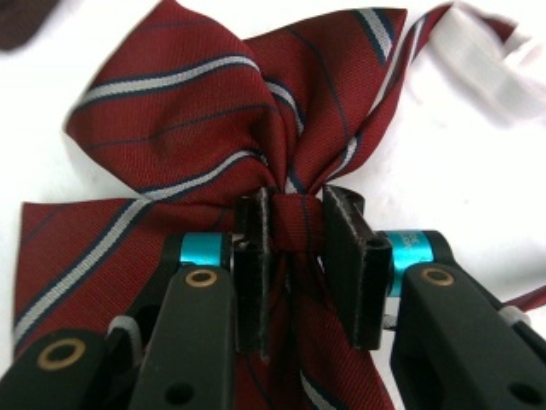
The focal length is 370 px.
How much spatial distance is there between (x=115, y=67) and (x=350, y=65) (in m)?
0.069

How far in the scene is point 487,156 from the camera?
0.132m

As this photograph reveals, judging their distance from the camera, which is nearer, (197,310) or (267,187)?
(197,310)

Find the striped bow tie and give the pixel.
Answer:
[238, 128]

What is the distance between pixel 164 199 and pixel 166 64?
1.64 inches

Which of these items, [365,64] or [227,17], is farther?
[227,17]

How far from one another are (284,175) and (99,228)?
2.08 inches

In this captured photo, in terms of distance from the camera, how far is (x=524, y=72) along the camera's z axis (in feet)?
0.459

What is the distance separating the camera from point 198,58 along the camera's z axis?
107 millimetres

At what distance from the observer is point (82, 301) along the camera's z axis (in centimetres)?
9.4

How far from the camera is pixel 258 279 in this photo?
7.8 centimetres

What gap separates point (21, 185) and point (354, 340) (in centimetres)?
12.1

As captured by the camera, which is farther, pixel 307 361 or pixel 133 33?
pixel 133 33

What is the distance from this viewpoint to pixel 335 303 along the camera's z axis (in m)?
0.089

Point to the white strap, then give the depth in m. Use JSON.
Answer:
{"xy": [511, 94], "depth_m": 0.138}

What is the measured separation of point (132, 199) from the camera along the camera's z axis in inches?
4.06

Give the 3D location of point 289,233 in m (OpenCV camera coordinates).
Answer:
(0.004, 0.007, 0.096)

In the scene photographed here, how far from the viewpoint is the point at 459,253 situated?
4.86 inches

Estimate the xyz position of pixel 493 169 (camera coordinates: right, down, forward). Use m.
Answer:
(0.076, -0.012, 0.131)
